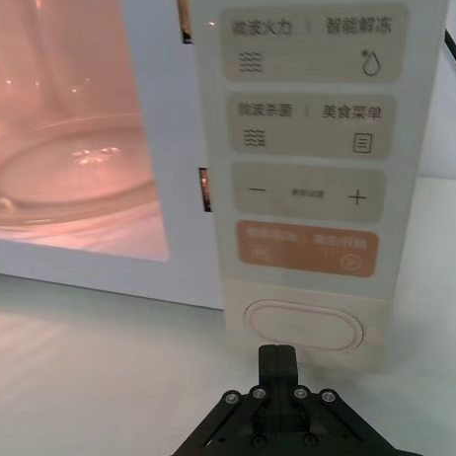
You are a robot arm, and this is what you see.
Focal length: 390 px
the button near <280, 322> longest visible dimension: 5.8 centimeters.
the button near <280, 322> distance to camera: 19.3 centimeters.
